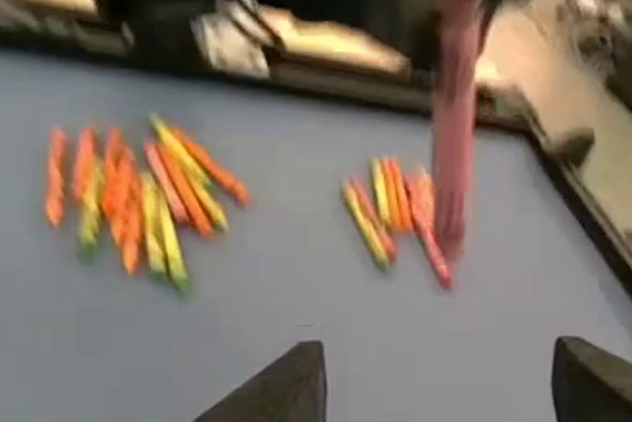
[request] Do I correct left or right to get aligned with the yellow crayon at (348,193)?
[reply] left
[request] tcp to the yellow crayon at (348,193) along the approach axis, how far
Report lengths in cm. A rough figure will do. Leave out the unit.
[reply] 37
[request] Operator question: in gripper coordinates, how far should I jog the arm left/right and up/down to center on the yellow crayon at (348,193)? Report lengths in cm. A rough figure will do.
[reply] left 3, down 6
